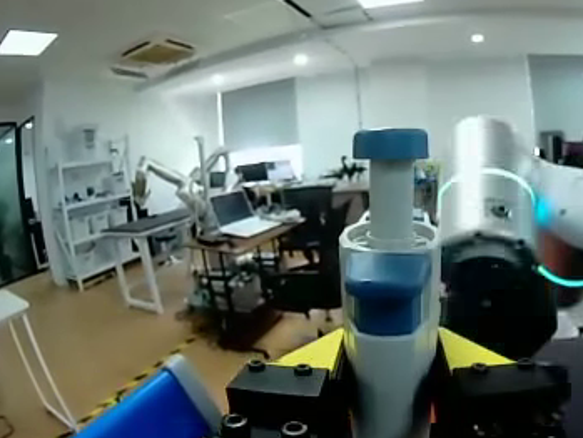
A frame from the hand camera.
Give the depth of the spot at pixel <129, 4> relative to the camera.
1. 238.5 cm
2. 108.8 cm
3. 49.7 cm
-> 1.
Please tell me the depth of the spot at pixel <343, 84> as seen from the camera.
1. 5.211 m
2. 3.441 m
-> 1.
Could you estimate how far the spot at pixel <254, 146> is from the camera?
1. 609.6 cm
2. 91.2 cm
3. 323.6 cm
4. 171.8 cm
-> 1.
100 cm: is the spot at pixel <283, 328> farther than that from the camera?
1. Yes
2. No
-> 1.
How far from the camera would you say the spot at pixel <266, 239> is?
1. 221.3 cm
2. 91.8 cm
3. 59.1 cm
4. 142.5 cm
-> 1.
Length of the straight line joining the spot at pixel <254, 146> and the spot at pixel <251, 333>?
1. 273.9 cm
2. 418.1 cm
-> 2.
